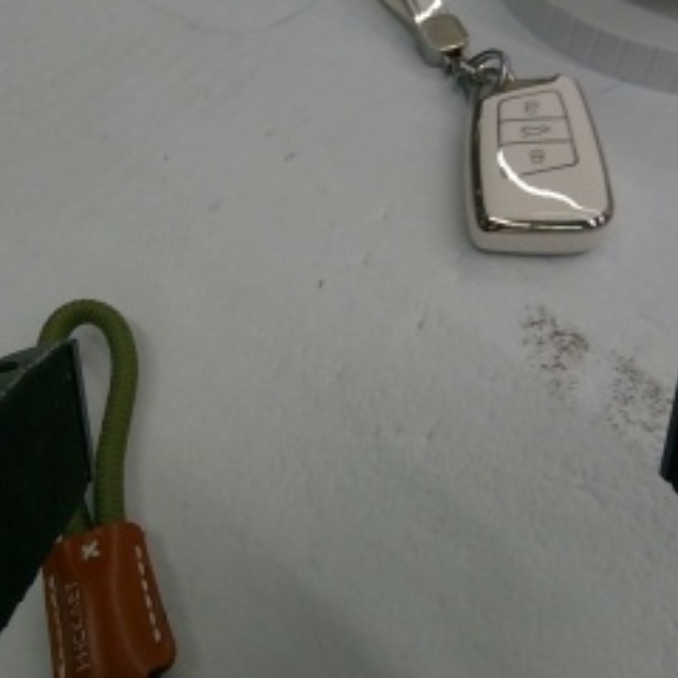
Distance of the white car key fob from the lens? Tell me briefly.
Roughly 17.4cm.
Find the true width of the white car key fob. Tell me briefly.
About 4.0cm, judging by the image.
Looking at this photo, what's the depth of the green strap? Tell me briefly.
Depth: 17.4cm.
